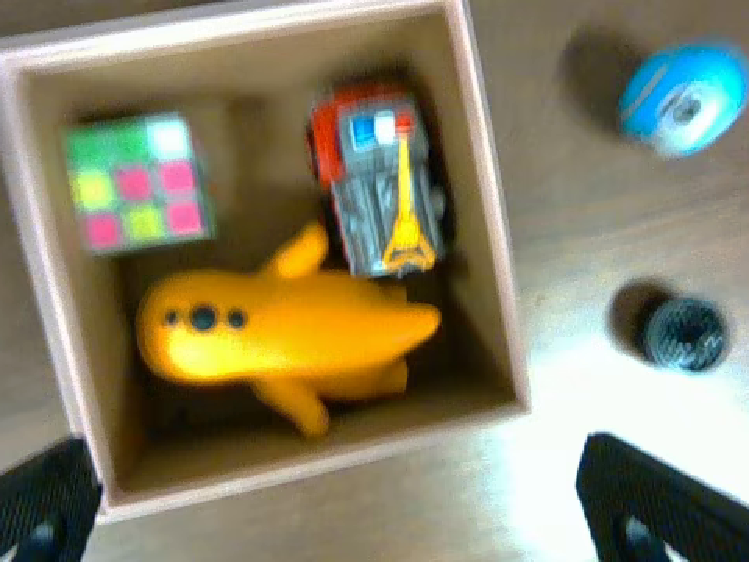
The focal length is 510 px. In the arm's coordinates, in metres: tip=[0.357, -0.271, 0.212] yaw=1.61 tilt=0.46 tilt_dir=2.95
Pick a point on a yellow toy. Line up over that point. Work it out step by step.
Yellow toy: pixel (301, 330)
Where the gripper would land: (307, 348)
Error right in the image ~ -0.003 m
Error up in the image ~ 0.009 m
Image right, in the arm's axes = (cos(yaw), sin(yaw)) = (cos(1.61), sin(1.61)) = (-0.039, 0.999)
Image up, in the arm's axes = (-sin(yaw), cos(yaw)) = (-0.999, -0.039)
Move = error right * image right + error up * image up = -0.003 * (-0.039, 0.999) + 0.009 * (-0.999, -0.039) = (-0.009, -0.003) m
New position = tip + move = (0.357, -0.271) + (-0.009, -0.003) = (0.348, -0.274) m
Length of the move = sqrt((-0.009)**2 + (-0.003)**2) = 0.009 m
Lined up before moving (within 0.02 m)? 0.009 < 0.02, so yes
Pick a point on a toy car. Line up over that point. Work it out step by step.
Toy car: pixel (367, 139)
Where the gripper would land: (307, 348)
Error right in the image ~ 0.027 m
Error up in the image ~ 0.099 m
Image right, in the arm's axes = (cos(yaw), sin(yaw)) = (cos(1.61), sin(1.61)) = (-0.039, 0.999)
Image up, in the arm's axes = (-sin(yaw), cos(yaw)) = (-0.999, -0.039)
Move = error right * image right + error up * image up = 0.027 * (-0.039, 0.999) + 0.099 * (-0.999, -0.039) = (-0.100, 0.023) m
New position = tip + move = (0.357, -0.271) + (-0.100, 0.023) = (0.257, -0.248) m
Length of the move = sqrt((-0.100)**2 + 0.023**2) = 0.103 m
Lined up before moving (within 0.02 m)? 0.103 >= 0.02, so no
